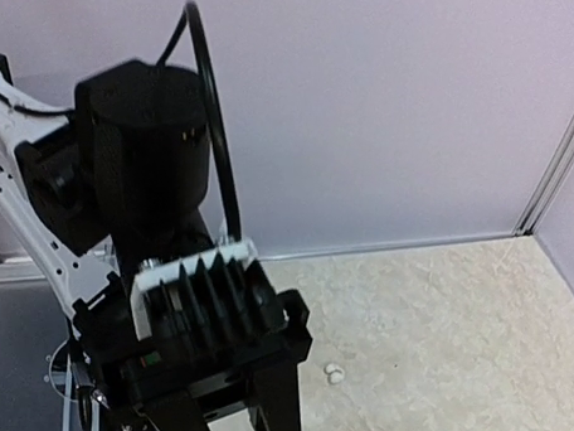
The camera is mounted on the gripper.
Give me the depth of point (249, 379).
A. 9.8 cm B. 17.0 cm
B
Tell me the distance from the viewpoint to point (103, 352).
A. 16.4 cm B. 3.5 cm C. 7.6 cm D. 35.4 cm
A
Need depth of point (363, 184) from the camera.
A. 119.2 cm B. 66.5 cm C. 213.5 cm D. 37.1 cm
B
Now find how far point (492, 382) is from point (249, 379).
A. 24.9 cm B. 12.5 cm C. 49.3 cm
C
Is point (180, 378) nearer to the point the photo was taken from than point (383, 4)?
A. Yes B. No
A
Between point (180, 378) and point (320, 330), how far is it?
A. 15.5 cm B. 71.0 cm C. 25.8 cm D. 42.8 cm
D
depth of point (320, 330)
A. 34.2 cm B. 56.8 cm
B
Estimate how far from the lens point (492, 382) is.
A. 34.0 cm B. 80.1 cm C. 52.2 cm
C
